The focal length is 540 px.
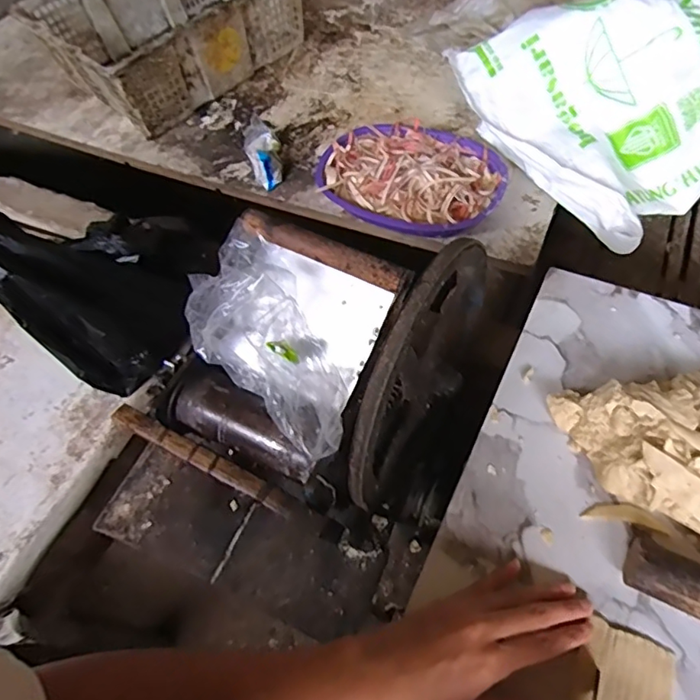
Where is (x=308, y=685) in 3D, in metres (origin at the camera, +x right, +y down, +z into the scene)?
(-0.023, 0.203, 0.346)

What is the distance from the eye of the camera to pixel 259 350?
51.9cm

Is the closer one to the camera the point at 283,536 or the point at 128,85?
the point at 283,536

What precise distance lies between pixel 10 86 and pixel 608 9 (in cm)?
119.8

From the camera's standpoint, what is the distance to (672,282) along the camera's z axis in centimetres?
94.7

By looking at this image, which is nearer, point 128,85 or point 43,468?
point 43,468

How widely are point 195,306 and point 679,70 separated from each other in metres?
0.78

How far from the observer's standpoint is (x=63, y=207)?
1.05m

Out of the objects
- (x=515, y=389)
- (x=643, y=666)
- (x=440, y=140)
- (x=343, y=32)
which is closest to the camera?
(x=643, y=666)

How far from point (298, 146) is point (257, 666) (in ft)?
2.90

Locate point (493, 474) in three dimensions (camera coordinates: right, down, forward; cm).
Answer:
(12.2, 10.3, 44.9)

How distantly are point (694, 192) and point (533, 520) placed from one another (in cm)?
64.6

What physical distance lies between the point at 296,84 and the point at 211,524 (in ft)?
2.87

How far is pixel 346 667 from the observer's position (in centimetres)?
35.0

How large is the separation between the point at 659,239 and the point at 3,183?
4.170 feet

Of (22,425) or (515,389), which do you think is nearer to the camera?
(515,389)

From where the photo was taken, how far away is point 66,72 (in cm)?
116.5

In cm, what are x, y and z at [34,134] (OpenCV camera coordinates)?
(-63.1, -44.0, 114.0)

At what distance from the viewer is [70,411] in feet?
2.73

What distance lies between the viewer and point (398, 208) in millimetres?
811

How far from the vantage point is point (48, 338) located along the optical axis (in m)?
0.74

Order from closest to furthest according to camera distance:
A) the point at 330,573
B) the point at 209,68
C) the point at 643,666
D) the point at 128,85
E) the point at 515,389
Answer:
the point at 643,666 < the point at 515,389 < the point at 330,573 < the point at 128,85 < the point at 209,68

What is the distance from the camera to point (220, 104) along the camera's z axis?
1.10 meters
